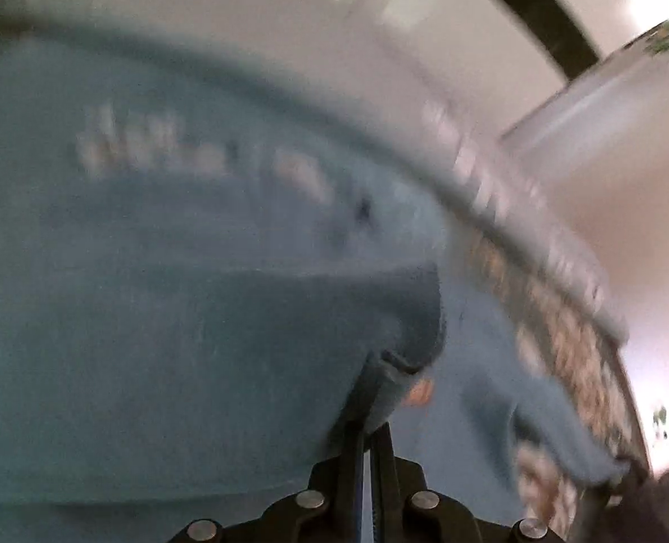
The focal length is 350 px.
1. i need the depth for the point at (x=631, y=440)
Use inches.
20.3 inches.
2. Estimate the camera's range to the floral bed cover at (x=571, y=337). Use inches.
20.4 inches.
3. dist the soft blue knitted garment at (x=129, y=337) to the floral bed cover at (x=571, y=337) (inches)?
25.7 inches.
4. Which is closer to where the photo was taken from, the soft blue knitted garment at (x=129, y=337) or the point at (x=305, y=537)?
The point at (x=305, y=537).
